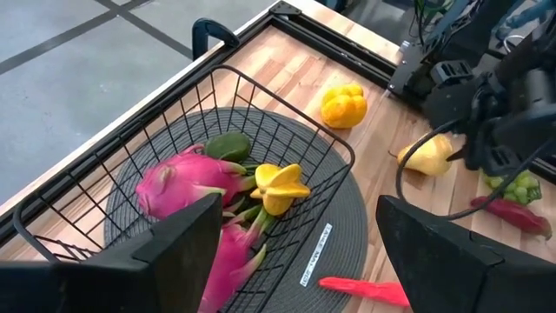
Query: Which way and how far, on each of its three axes, should the hand travel to reach the basket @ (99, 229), in cm? Just the number. Use signs: + is right and down and forward.
Result: (-24.3, +15.2, +20.9)
